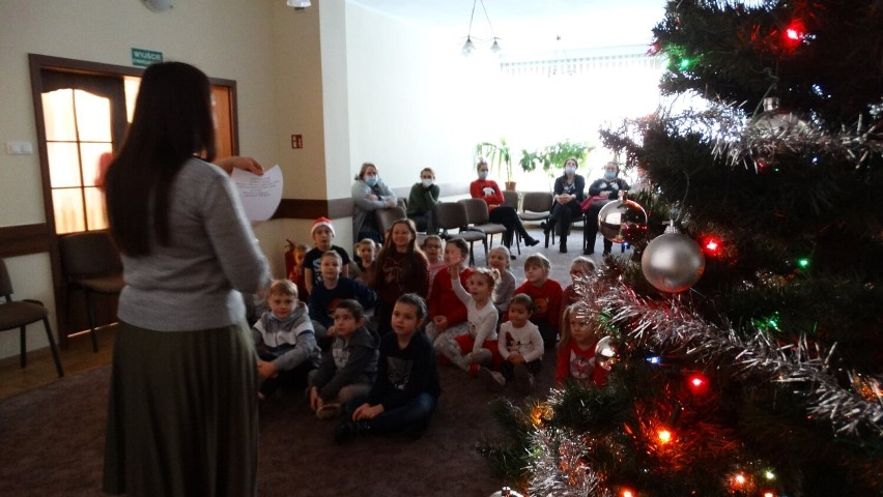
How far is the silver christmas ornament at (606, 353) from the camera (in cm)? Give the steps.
Edge pixels: (604, 336), (608, 370)
Actual span ≈ 7.9 cm
Span in pixels = sqrt((608 - 604)^2 + (370 - 336)^2) = 34 px
Focal length ≈ 620 px
Depth = focal length * actual span / span in pixels = 620 * 7.9 / 34 = 144.1 cm
